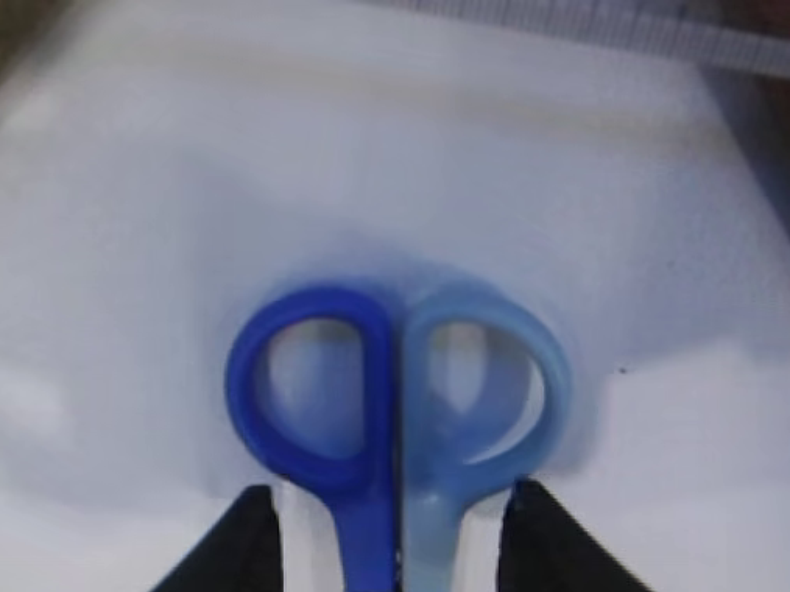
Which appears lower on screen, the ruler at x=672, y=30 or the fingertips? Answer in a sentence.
In the shot, the fingertips appear lower than the ruler at x=672, y=30.

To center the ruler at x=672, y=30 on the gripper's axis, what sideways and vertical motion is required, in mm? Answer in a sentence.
The alignment correction needed for the ruler at x=672, y=30 in the end effector's frame is 37 mm right and 69 mm up.

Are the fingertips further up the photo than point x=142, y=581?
Yes.

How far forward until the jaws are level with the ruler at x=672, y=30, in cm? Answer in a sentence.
To be level with the ruler at x=672, y=30, the gripper must still advance 0.6 cm.

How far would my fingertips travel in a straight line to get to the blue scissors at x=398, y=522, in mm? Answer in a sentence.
The straight-line distance between the gripper tips and the blue scissors at x=398, y=522 is 8 mm.

